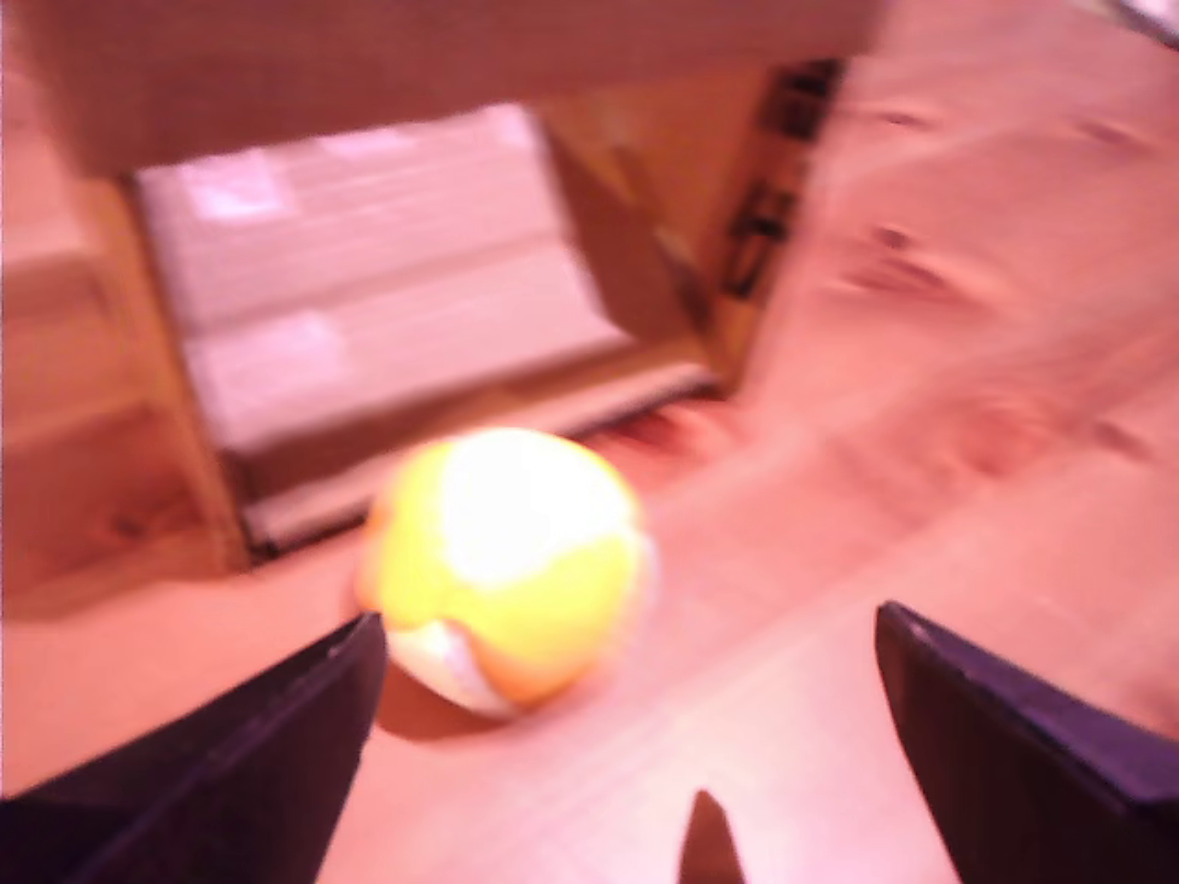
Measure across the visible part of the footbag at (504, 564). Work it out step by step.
True size ≈ 5.6 cm
Edge pixels: (444, 441), (566, 691)
Size in pixels = √((566 − 444)² + (691 − 441)²) = 278 px
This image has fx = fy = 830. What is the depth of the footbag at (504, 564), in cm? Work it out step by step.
Distance from the camera = focal length × true size / size in pixels = 830 × 5.6 / 278 = 16.7 cm
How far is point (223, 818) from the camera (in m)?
0.086
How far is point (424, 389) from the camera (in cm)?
21.5
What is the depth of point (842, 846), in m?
0.169
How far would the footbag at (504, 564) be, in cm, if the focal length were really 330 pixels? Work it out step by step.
Distance from the camera = focal length × true size / size in pixels = 330 × 5.6 / 278 = 6.6 cm
